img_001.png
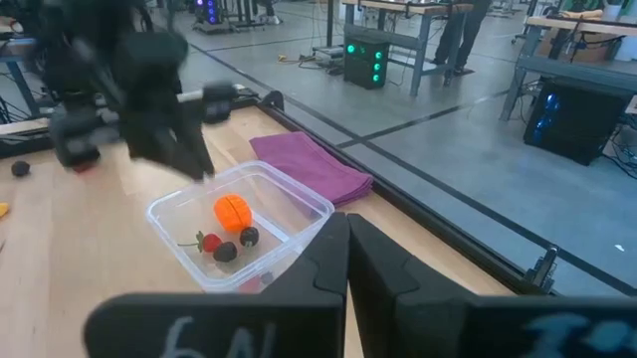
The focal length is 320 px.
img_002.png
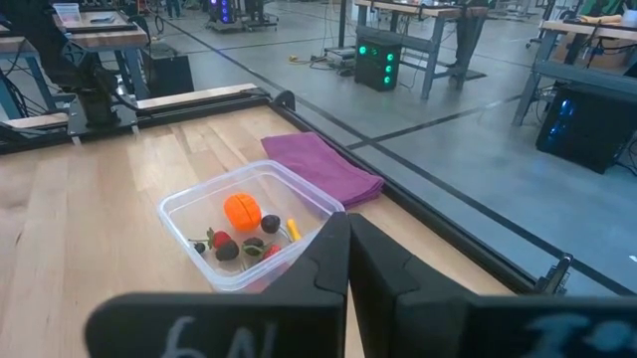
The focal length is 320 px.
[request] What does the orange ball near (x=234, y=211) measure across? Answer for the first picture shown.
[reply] 4.1 cm.
